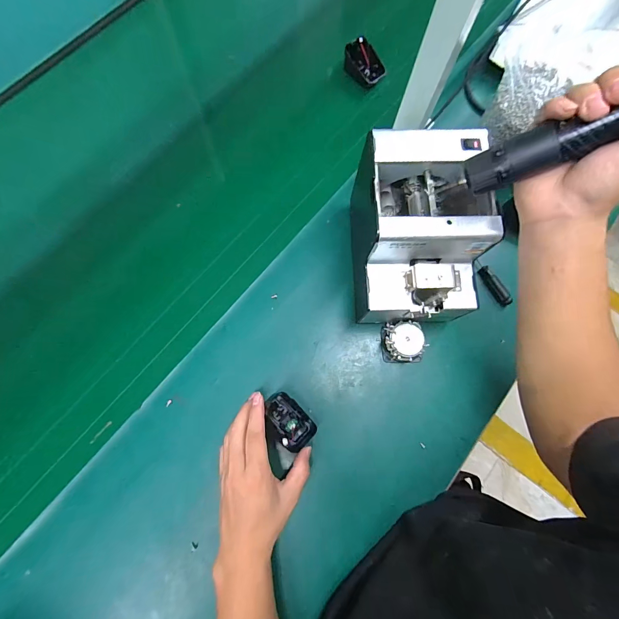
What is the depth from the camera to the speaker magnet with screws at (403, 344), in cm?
42.4
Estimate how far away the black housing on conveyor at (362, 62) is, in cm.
53.2
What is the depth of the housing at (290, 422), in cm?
40.3
